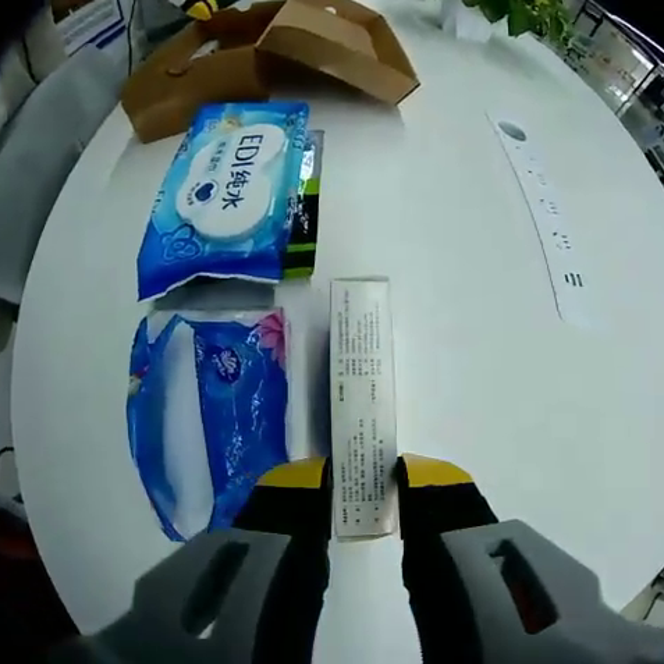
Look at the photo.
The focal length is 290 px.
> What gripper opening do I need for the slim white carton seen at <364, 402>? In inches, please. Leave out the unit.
1.1
